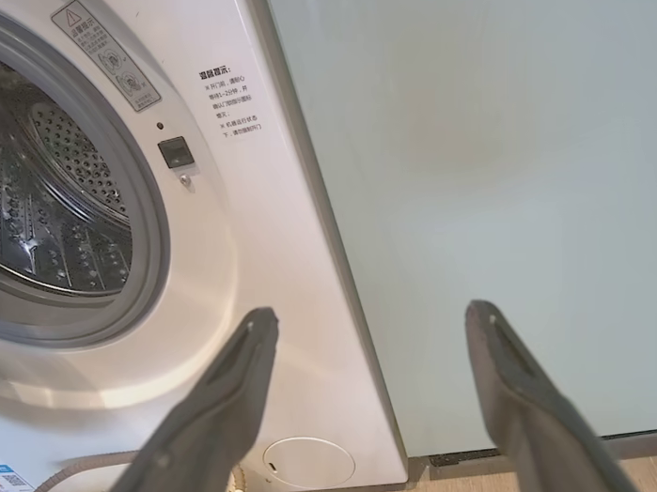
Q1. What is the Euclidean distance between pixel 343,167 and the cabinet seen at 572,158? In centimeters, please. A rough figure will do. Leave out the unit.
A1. 16

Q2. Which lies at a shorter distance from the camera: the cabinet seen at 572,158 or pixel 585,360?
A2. cabinet seen at 572,158

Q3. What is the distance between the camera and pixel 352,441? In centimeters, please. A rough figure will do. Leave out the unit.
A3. 51

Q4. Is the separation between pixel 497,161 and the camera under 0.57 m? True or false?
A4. true

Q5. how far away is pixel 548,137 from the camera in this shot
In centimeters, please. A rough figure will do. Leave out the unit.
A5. 30

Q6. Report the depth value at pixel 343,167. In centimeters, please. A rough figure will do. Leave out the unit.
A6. 33

